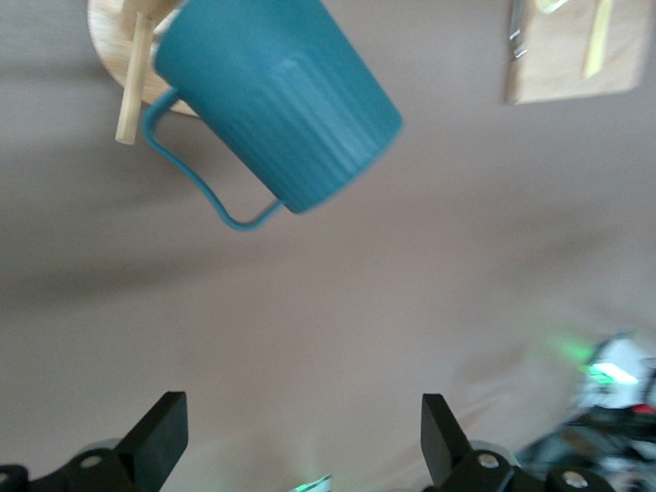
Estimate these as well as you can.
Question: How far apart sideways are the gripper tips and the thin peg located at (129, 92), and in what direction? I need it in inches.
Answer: Left 4.3 in

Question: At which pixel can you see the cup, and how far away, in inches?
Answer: (278, 103), 6.4 in

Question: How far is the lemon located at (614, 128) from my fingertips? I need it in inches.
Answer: Not found

